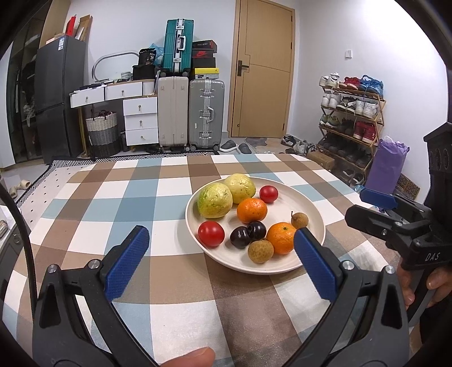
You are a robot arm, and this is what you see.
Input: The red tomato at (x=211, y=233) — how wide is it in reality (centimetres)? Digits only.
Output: 3.0
